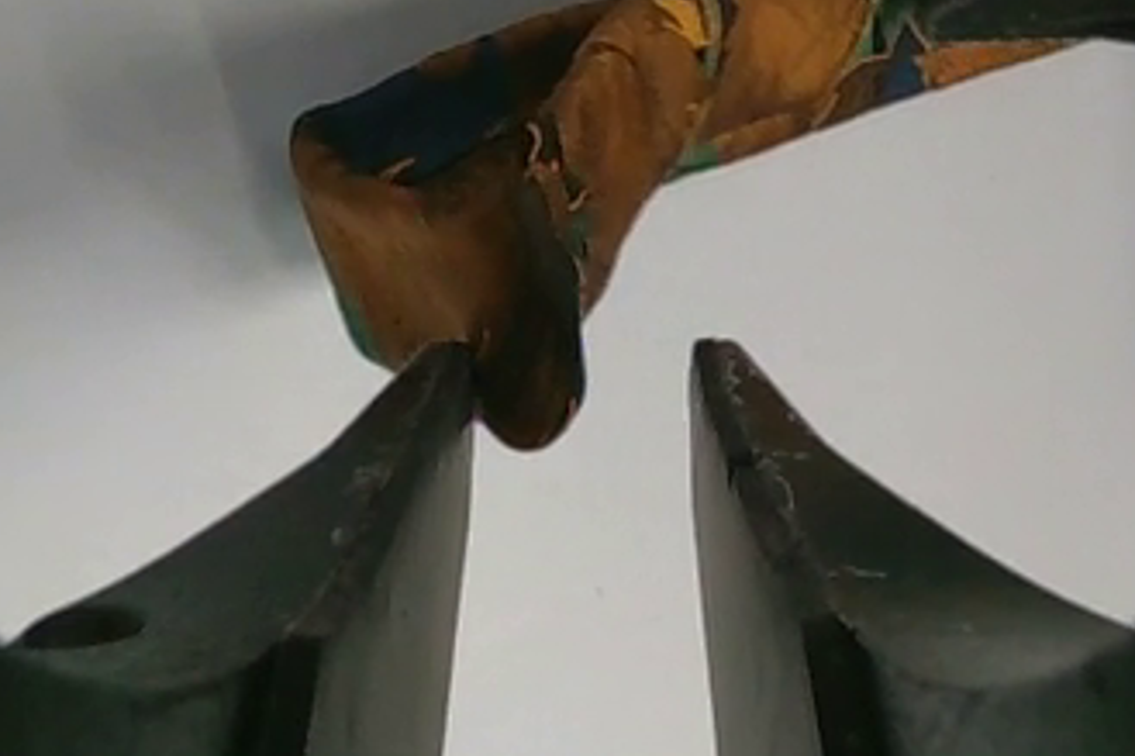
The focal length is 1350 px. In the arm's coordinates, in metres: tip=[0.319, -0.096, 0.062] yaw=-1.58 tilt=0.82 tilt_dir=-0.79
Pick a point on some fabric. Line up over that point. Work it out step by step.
Fabric: at (477, 191)
Going straight down, the gripper lands at: (573, 358)
Gap right in the image ≈ -0.004 m
Gap up in the image ≈ 0.017 m
Image right, in the arm's axes = (cos(yaw), sin(yaw)) = (cos(-1.58), sin(-1.58)) = (-0.009, -1.000)
Image up, in the arm's axes = (-sin(yaw), cos(yaw)) = (1.000, -0.009)
Move = gap right * image right + gap up * image up = -0.004 * (-0.009, -1.000) + 0.017 * (1.000, -0.009) = (0.017, 0.004) m
Target = tip + move = (0.319, -0.096) + (0.017, 0.004) = (0.336, -0.092) m
Distance to move = sqrt(0.017^2 + 0.004^2) = 0.017 m
Lined up to begin with (within 0.02 m)? 0.017 < 0.02, so yes
